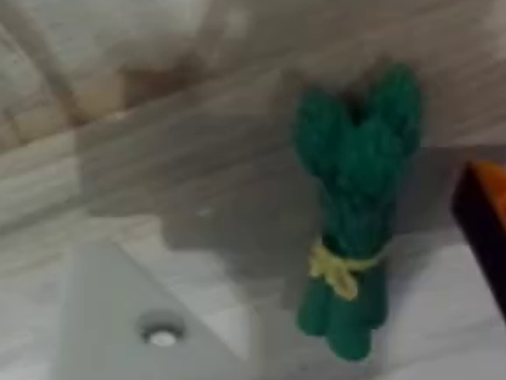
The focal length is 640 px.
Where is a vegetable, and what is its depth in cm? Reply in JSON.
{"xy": [349, 219], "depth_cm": 17.1}
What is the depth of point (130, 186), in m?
0.198
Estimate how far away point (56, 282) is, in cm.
21.8
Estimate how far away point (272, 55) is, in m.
0.176
